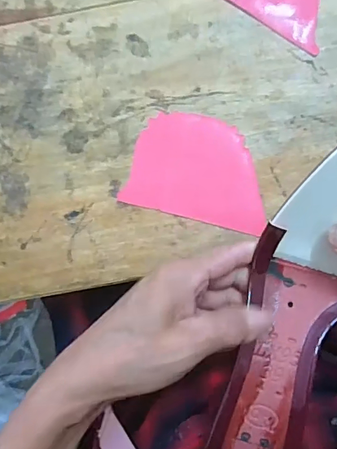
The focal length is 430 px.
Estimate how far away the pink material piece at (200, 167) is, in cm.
36.7
